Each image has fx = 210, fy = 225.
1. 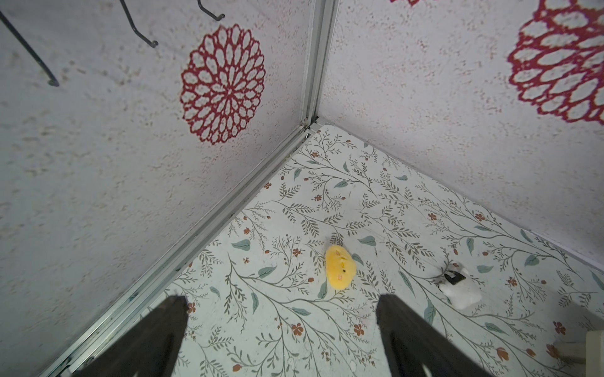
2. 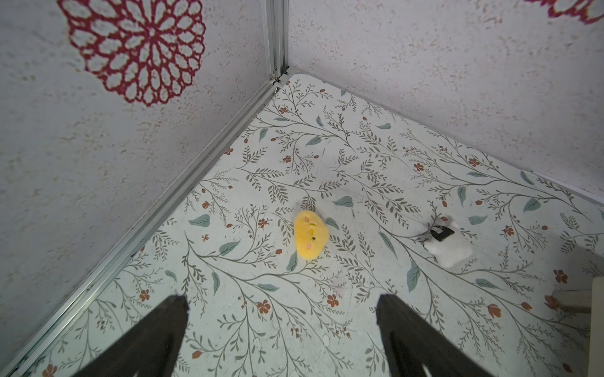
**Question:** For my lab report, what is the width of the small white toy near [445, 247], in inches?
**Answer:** 1.8 in

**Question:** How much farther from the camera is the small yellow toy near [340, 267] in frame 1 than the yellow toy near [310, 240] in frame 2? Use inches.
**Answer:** 1.8 in

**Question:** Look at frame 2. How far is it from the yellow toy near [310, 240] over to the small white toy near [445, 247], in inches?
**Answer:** 7.0 in

